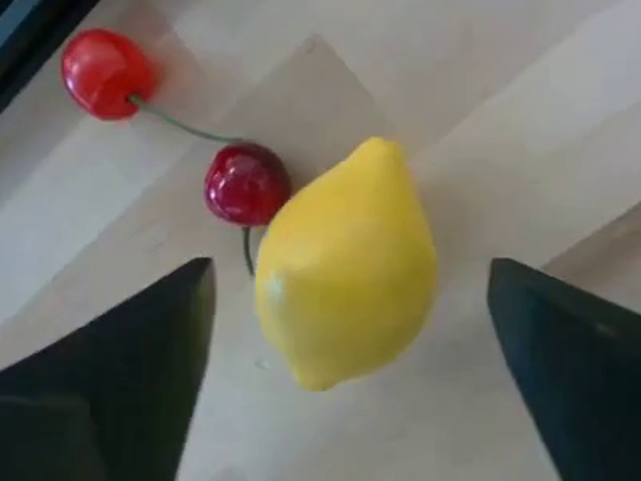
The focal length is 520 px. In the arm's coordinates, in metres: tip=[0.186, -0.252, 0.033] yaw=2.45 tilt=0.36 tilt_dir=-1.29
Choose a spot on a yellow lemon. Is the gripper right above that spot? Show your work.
Yellow lemon: at (346, 261)
Spot straight below the gripper: (370, 280)
Gap right in the image ≈ -0.005 m
Gap up in the image ≈ 0.003 m
Image right, in the arm's axes = (cos(yaw), sin(yaw)) = (cos(2.45), sin(2.45)) = (-0.770, 0.638)
Image up, in the arm's axes = (-sin(yaw), cos(yaw)) = (-0.638, -0.770)
Move = gap right * image right + gap up * image up = -0.005 * (-0.770, 0.638) + 0.003 * (-0.638, -0.770) = (0.002, -0.005) m
Target = tip + move = (0.186, -0.252) + (0.002, -0.005) = (0.188, -0.257) m
Distance to move = sqrt(0.002^2 + (-0.005)^2) = 0.005 m
Lined up (within 0.02 m)? 0.005 < 0.02, so yes
